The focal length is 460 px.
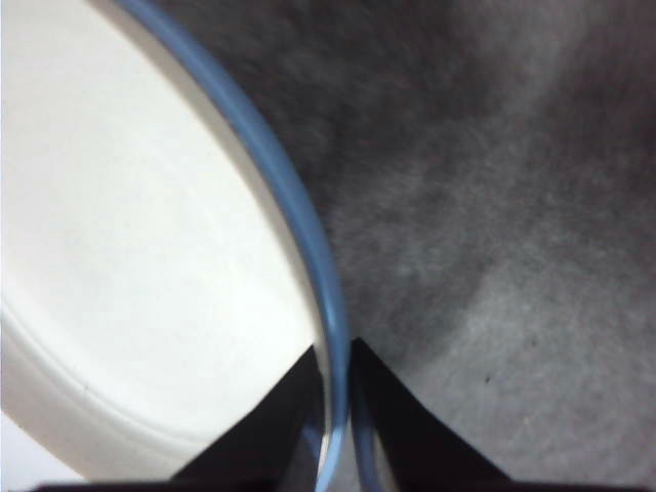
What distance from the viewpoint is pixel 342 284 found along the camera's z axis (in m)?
0.17

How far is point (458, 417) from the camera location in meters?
0.16

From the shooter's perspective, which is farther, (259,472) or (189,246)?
(189,246)

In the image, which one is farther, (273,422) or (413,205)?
(413,205)

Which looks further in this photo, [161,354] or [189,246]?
[161,354]

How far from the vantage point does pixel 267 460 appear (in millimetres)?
71

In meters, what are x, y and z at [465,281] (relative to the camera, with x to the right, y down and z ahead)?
(0.041, 0.012, 0.146)

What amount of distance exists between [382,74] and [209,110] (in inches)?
2.30

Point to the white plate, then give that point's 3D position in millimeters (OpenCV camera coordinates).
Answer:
[134,256], at (-73, 4, 168)

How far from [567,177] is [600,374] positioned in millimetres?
59

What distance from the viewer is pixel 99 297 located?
0.18 m

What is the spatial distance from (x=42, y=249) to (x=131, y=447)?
91 mm

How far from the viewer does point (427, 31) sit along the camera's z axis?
0.13 metres

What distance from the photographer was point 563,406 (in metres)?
0.14

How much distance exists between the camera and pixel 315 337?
0.364 feet

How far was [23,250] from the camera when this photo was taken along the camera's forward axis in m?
0.19

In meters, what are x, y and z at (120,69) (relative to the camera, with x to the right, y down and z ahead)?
(-0.062, -0.051, 0.134)

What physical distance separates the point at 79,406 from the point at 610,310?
21.4 centimetres
